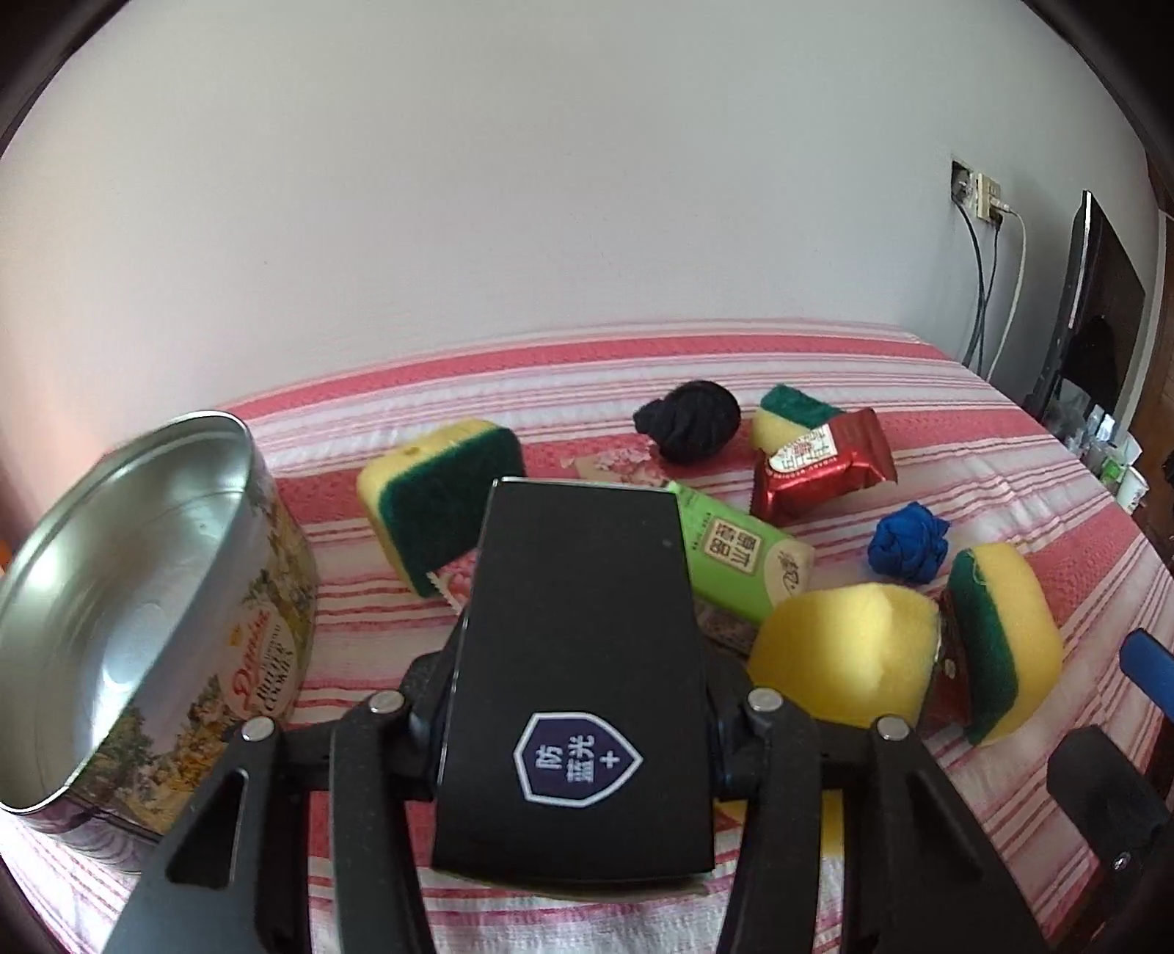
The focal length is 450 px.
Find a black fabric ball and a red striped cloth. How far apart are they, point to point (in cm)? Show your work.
Black fabric ball: at (688, 418), depth ≈ 20.0 cm
Red striped cloth: at (954, 409), depth ≈ 24.8 cm
Offset across the image ≈ 24.1 cm
Depth offset = 24.8 − 20.0 = 4.8 cm
Straight-line distance = √(offset across the image² + depth offset²) = √(24.1² + 4.8²) = 24.6 cm
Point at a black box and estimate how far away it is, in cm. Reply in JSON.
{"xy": [581, 588], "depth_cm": 9.2}
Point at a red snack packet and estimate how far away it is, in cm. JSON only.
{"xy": [822, 471], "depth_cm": 16.0}
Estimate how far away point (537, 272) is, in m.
0.367
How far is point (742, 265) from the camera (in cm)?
38.9
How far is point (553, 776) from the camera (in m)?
0.062
